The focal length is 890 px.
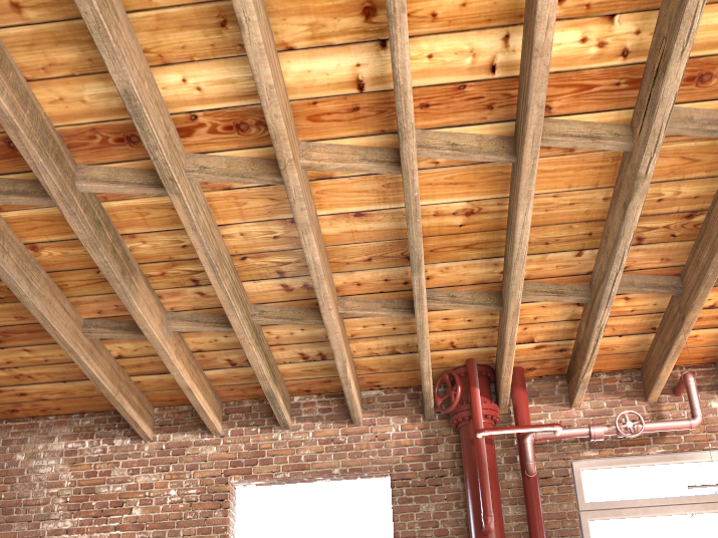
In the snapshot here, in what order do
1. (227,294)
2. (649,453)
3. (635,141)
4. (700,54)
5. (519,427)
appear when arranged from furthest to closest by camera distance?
(649,453)
(519,427)
(227,294)
(635,141)
(700,54)

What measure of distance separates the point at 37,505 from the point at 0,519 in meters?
0.32

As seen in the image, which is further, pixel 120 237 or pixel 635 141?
pixel 120 237

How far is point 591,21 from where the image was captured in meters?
3.98

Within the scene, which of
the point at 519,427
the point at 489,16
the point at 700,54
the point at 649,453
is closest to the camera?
the point at 489,16

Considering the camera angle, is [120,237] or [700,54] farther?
[120,237]

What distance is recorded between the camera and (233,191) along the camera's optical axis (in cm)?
490

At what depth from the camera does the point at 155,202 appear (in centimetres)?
495

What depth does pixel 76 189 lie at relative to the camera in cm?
460

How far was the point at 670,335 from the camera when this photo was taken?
245 inches

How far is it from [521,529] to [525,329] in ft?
5.06

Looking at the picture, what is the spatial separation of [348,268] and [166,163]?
1.70 meters

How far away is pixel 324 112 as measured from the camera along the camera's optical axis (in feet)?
14.4

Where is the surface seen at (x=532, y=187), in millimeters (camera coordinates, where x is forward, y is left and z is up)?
(4543, -878, 411)

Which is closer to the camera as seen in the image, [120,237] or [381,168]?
[381,168]

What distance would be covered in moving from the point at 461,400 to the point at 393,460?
731 mm

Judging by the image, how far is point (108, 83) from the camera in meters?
4.16

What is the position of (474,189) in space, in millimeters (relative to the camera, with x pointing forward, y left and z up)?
(4979, -640, 441)

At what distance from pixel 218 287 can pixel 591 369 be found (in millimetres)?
2873

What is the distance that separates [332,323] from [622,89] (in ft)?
7.53

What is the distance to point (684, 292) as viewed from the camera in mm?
5829

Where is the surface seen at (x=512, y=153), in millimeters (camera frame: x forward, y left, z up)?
(4558, -776, 585)

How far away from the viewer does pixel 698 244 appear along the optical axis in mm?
5481
